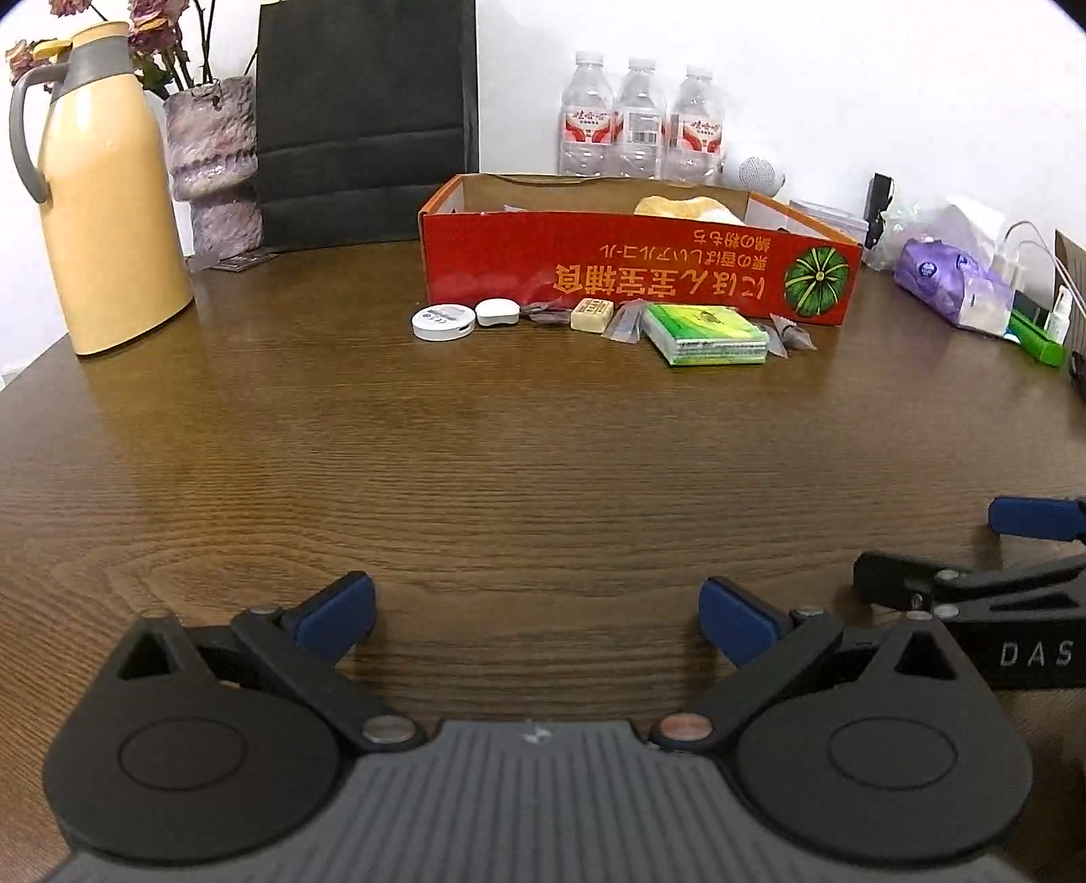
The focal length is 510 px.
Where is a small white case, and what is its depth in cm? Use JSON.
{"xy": [497, 312], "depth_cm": 31.5}
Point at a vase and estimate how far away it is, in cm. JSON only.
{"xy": [214, 162], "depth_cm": 44.2}
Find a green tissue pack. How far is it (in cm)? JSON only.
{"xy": [706, 333], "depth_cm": 27.7}
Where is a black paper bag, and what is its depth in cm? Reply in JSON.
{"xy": [366, 115], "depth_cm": 43.6}
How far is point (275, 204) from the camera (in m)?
0.49
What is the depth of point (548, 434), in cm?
23.1
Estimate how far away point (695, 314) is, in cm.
29.5
